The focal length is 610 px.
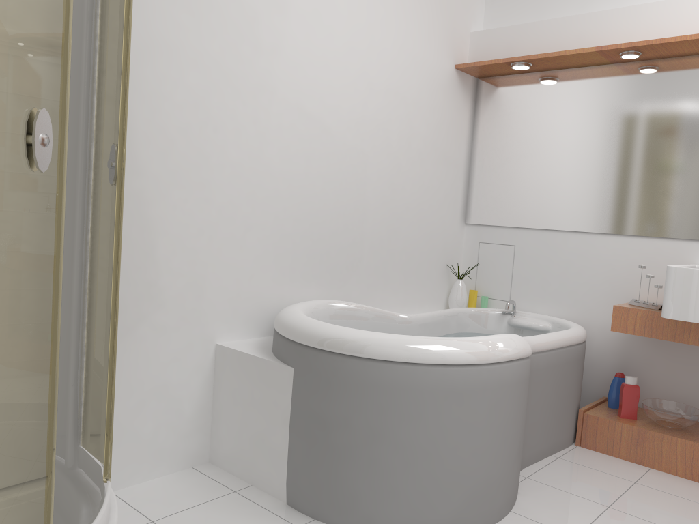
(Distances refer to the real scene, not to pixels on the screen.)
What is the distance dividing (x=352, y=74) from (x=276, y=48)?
18.8 inches

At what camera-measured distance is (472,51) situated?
3562 millimetres

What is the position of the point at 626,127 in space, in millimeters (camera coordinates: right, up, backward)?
(1428, 692, -3124)

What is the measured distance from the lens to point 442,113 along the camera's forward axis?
3443mm

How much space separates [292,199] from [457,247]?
4.65 ft

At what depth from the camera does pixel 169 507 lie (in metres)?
2.06

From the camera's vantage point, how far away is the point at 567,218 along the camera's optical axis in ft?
10.9

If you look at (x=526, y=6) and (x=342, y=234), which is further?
(x=526, y=6)

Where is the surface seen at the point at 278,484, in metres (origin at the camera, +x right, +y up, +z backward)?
(-0.26, -0.80, -2.18)

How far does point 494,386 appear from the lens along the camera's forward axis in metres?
2.02

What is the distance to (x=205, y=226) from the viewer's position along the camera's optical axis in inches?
91.2

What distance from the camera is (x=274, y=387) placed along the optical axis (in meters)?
2.18

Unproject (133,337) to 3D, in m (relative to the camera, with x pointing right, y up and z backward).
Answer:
(-0.76, -0.27, -2.14)

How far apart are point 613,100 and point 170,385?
259 centimetres

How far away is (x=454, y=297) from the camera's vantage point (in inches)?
141

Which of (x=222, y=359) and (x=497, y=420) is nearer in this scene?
(x=497, y=420)

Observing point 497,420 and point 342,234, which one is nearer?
point 497,420

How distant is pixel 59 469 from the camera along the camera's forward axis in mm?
1760

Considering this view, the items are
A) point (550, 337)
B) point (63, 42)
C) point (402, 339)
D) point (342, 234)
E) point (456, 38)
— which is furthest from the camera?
point (456, 38)

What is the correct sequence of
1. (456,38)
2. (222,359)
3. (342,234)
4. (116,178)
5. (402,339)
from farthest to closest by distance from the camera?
(456,38) > (342,234) > (222,359) > (402,339) > (116,178)

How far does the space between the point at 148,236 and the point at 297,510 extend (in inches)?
42.9

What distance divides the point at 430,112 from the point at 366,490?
2.13 m

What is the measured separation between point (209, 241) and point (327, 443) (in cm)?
89
